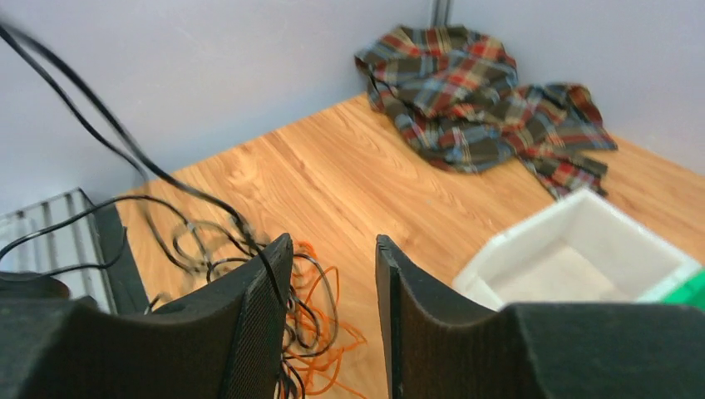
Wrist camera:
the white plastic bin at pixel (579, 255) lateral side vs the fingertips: right
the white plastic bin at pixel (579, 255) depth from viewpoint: 41.9 cm
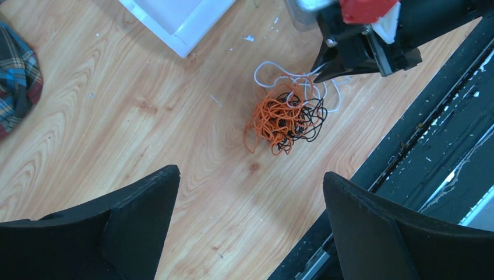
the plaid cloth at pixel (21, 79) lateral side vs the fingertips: left
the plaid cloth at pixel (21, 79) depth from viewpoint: 32.8 cm
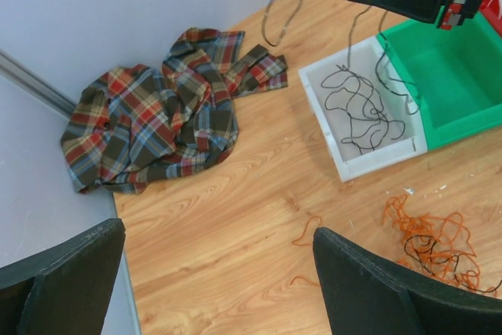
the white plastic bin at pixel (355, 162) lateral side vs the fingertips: right
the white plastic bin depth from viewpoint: 46.8 cm
